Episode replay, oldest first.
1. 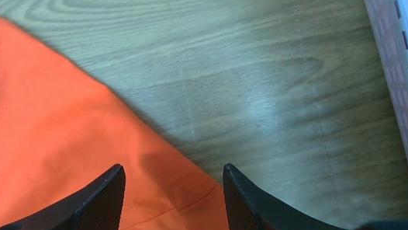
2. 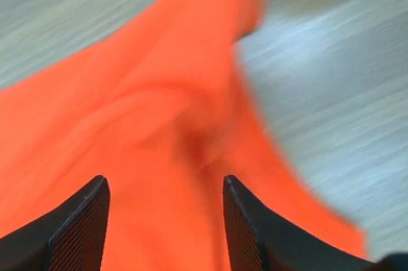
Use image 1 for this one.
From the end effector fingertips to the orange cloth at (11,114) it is 11.6 centimeters.
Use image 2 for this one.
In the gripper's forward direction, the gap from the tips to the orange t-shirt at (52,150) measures 7.5 centimeters.
